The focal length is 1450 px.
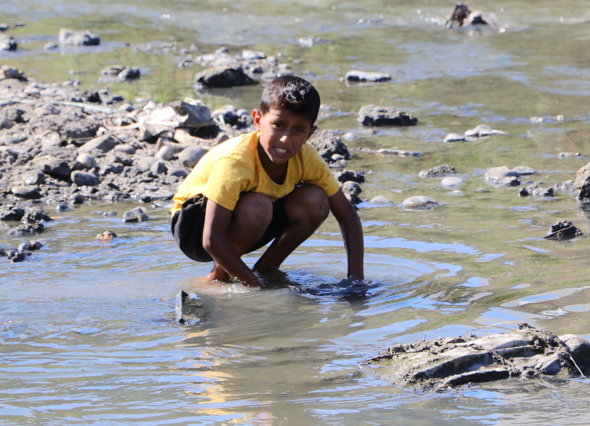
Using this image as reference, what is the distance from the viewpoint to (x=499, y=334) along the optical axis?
4.42 m

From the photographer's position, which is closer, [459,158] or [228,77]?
[459,158]

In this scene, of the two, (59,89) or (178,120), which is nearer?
(178,120)

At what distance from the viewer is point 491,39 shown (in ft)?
69.1

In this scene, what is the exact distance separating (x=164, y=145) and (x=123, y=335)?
6.29 metres

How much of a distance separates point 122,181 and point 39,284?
3577mm

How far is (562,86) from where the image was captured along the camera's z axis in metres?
15.1

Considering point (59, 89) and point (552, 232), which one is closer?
point (552, 232)

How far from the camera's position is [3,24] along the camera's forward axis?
85.1 ft

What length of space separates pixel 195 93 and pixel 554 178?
6.98 meters

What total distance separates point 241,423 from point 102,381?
76cm

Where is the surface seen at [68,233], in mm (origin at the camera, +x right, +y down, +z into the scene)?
(-1274, 114, 8124)

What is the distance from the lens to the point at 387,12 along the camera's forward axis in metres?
26.4

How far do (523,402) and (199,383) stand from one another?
100 centimetres

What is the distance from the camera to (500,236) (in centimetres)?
735

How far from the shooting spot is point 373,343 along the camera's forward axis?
481 cm

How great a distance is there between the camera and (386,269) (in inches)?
267

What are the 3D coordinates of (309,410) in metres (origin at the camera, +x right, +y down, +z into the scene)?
(0.04, 0.51, 3.75)

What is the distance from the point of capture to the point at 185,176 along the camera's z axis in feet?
33.7

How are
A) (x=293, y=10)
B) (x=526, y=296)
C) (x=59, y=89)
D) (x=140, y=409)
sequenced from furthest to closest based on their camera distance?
(x=293, y=10), (x=59, y=89), (x=526, y=296), (x=140, y=409)

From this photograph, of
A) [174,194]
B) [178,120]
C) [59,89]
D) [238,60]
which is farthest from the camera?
[238,60]

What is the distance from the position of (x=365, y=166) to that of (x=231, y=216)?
437 cm

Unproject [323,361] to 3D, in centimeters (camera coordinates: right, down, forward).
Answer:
(9, 46, 452)
